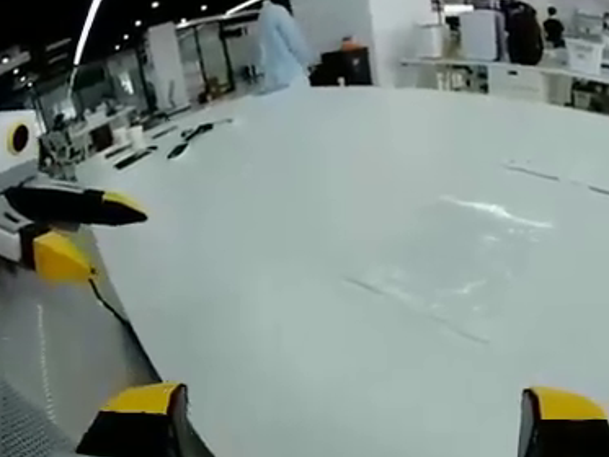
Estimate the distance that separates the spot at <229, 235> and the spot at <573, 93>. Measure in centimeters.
Roughly 504.1 centimeters in a straight line.
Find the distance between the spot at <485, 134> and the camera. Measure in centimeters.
It's about 65.0 centimeters away.
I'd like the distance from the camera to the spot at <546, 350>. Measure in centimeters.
It's about 21.4 centimeters away.
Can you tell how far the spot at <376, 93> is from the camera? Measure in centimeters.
Close to 121.5 centimeters.
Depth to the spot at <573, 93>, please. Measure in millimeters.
That's 3355 millimeters.
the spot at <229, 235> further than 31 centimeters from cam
Yes
